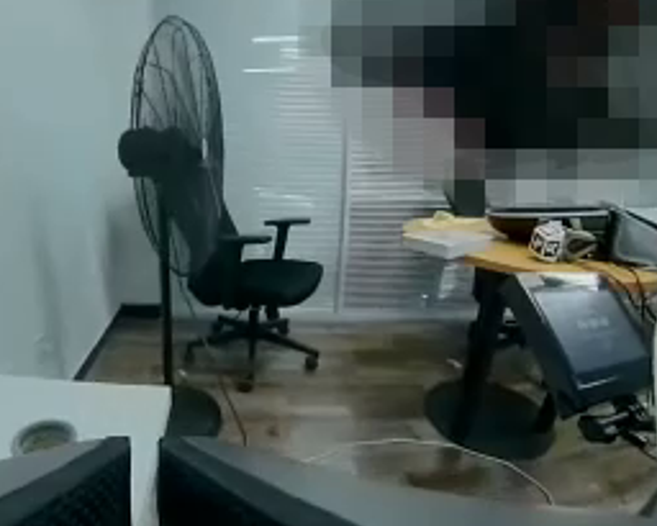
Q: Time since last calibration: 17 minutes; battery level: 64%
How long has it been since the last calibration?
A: 17 minutes
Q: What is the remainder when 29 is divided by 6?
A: 5
Q: Please estimate how far the standing fan located at <173, 147> lies from the spot at <52, 11>. Round it.
A: My estimate is 3 feet.
Q: What distance separates the standing fan located at <173, 147> from the camera? Round it.
A: Depth: 3 feet.
Q: The spot at <88, 473> vs the spot at <342, 168>: is the first one nearer the camera? (Y/N)
A: Y
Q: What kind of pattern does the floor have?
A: Wood-plank grain
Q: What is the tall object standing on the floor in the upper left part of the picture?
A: It is a pedestal fan.
Q: How far from the camera would you say the spot at <237, 78> is? Round it.
A: The camera is 6 feet from the spot at <237, 78>.
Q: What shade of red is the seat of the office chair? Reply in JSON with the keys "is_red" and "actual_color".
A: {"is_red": false, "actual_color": "black"}
